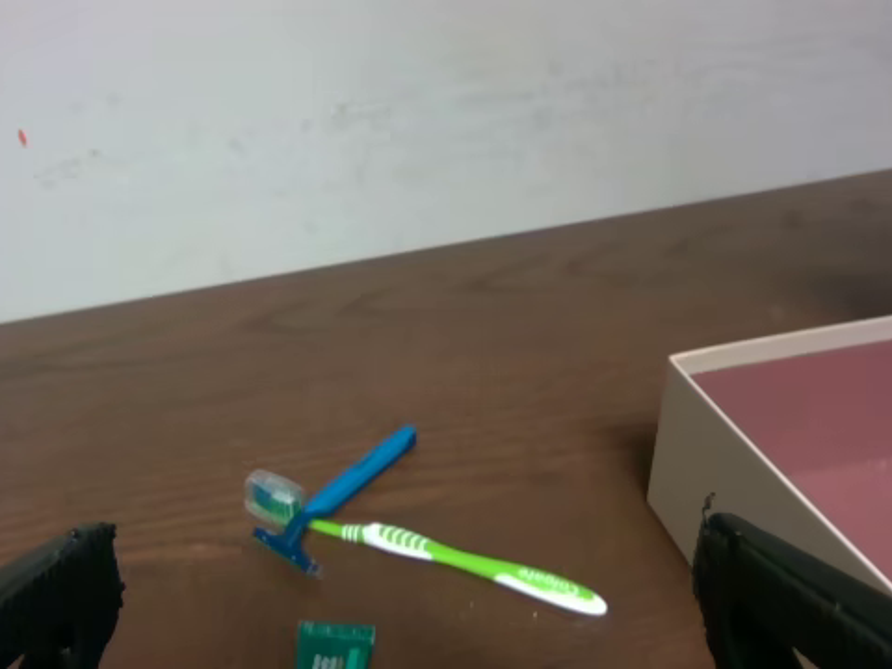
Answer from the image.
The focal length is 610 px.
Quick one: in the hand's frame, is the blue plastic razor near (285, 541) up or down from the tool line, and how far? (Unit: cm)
15.6 centimetres down
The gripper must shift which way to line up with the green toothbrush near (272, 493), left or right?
left
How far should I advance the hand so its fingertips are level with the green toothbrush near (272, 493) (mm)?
179 millimetres
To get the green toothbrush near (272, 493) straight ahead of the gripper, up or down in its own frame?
down
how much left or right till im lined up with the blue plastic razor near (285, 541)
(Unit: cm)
5.6 centimetres to the left
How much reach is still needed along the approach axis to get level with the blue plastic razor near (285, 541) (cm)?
15.8 centimetres
